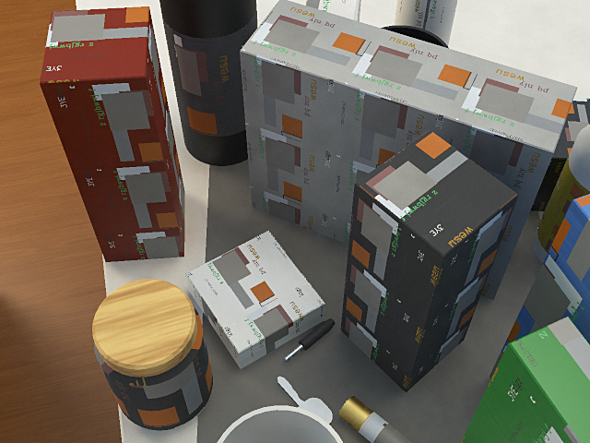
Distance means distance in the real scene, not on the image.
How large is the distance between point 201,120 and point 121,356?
253 millimetres

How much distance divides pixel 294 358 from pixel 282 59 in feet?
0.745

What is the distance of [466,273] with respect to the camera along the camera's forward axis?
475 mm

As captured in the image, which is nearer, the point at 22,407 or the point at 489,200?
the point at 489,200

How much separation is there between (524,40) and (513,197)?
0.420 m

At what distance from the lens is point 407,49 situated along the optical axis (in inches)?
20.72

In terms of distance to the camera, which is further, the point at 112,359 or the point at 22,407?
the point at 22,407

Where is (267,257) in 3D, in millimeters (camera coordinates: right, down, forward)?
(-22, 29, 606)

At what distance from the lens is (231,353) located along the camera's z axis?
57.9 cm

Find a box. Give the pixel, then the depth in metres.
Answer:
[374,106], 0.509 metres

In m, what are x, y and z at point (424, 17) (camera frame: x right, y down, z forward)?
(0.114, -0.178, 0.661)

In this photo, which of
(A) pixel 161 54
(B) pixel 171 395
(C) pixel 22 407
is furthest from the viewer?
(C) pixel 22 407

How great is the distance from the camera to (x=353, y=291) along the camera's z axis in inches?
21.15

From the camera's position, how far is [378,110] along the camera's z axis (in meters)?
0.510

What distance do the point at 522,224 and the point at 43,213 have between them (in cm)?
113.3

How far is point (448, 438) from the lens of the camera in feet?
1.790

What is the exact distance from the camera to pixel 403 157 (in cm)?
46.2

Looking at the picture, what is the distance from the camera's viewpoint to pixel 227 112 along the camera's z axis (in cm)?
64.6

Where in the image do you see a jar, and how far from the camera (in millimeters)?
(153,353), 474 millimeters
